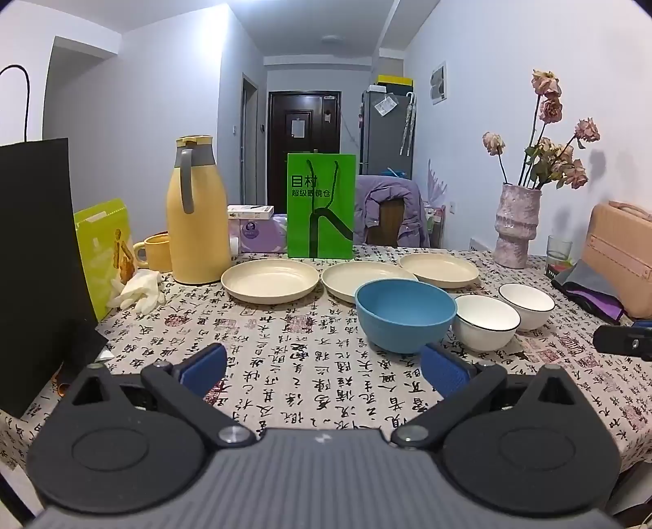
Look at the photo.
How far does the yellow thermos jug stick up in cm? 30.2 centimetres
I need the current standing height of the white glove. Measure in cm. 3.8 centimetres
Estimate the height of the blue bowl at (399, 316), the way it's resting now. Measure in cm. 7.4 centimetres
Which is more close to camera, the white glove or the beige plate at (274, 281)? the white glove
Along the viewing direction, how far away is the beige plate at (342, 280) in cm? 67.4 centimetres
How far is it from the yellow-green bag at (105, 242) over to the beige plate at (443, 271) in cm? 78.6 centimetres
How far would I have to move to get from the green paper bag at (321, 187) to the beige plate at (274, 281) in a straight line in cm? 27.7 centimetres
